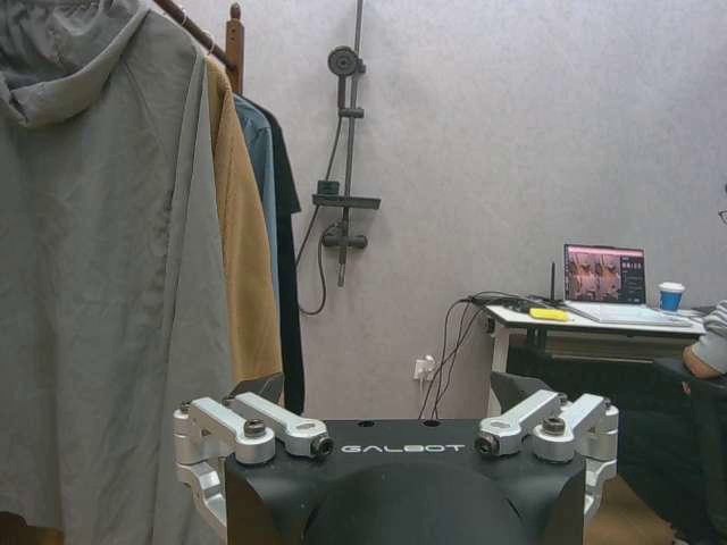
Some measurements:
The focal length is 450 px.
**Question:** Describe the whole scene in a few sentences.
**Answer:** A black and silver robot gripper faces a plain pale wall with a dark shower fixture mounted on it. Clothes hang from a wooden rack on the left, the nearest one a large grey garment. On the right, a desk holds an open laptop and a cup, with part of a person at the edge of the view.

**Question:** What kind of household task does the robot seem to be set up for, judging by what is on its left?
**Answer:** Handling hanging clothes

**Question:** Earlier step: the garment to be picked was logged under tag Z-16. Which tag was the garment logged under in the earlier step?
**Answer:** Z-16

**Question:** How far does the camera sit from the rack located at 235,39 (feet)? Use a full sentence.
**Answer:** The rack located at 235,39 has a depth from the camera of 3.6 ft.

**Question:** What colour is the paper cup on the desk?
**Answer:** Blue with a white lid

